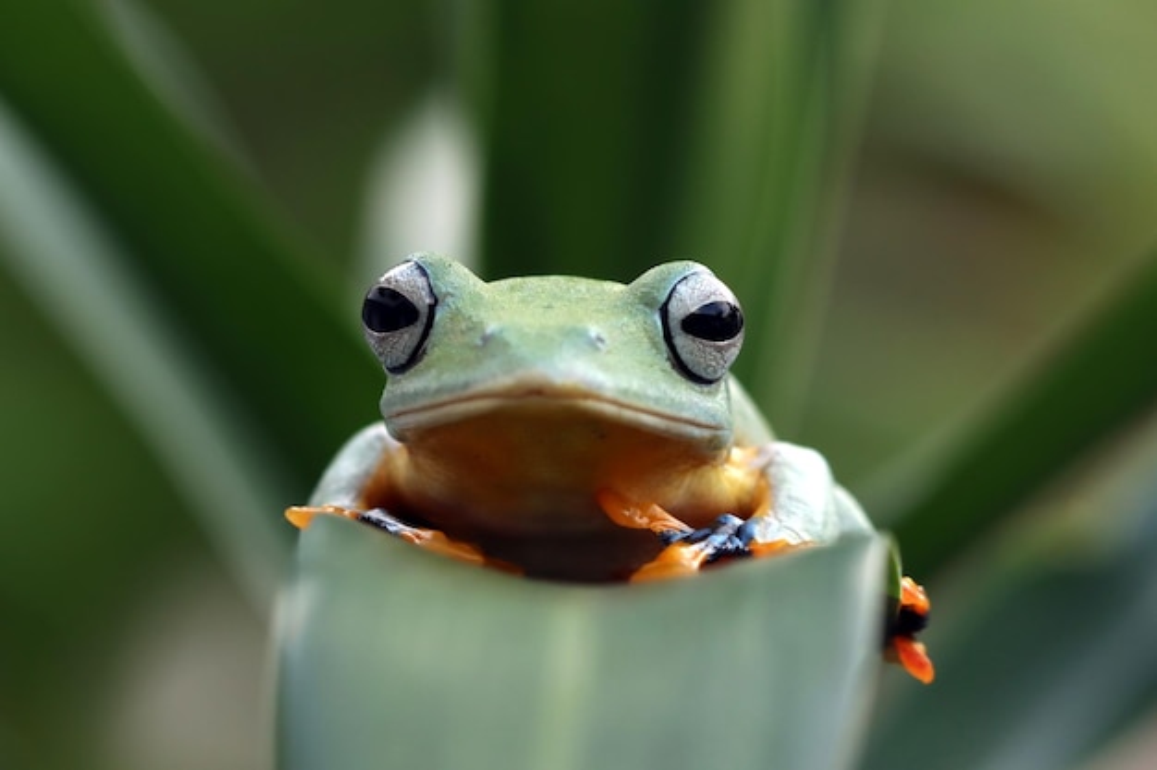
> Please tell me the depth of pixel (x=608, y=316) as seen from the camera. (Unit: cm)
about 13.1 centimetres
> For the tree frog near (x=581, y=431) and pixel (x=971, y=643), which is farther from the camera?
pixel (x=971, y=643)
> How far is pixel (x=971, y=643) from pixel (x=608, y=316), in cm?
about 5.2 centimetres
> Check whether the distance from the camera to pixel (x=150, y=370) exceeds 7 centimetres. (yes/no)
yes
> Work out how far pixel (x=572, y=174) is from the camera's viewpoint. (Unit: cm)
about 16.3 centimetres
